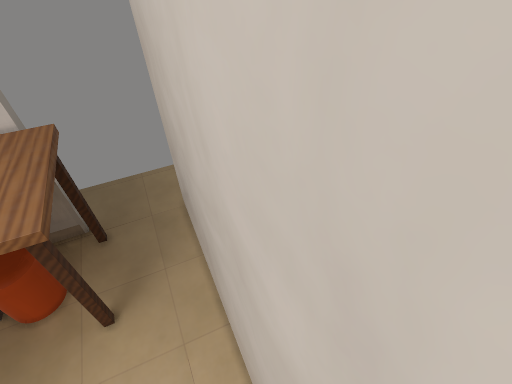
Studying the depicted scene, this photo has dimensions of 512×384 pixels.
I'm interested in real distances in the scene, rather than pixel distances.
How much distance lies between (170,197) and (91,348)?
3.344ft

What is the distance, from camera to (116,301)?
1.50m

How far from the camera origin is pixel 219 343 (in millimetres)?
1343

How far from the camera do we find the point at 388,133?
0.403ft

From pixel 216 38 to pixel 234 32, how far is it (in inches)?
2.29

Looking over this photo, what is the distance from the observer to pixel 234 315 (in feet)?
3.44

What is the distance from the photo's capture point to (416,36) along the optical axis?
0.10m

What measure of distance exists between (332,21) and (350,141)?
58 mm

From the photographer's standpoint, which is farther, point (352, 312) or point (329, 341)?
point (329, 341)

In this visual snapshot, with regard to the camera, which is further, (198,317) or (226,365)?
(198,317)

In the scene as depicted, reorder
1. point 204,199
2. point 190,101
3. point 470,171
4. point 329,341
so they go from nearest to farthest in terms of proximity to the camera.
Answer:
point 470,171 → point 329,341 → point 190,101 → point 204,199

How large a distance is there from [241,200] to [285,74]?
241 millimetres

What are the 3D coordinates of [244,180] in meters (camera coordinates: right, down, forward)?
(-0.015, -0.015, 0.361)

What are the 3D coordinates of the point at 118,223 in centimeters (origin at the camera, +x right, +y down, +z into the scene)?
(-92.1, 21.1, 188.5)

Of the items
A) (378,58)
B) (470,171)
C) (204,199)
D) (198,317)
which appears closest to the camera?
(470,171)

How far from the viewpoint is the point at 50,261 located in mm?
1006

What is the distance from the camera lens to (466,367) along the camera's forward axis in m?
0.12

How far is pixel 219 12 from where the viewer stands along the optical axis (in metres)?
0.27

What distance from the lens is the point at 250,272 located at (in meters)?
0.51

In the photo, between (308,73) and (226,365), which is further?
(226,365)

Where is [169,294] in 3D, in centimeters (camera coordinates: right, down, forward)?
(-46.8, 55.4, 152.2)

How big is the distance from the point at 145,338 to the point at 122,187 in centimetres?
117.8
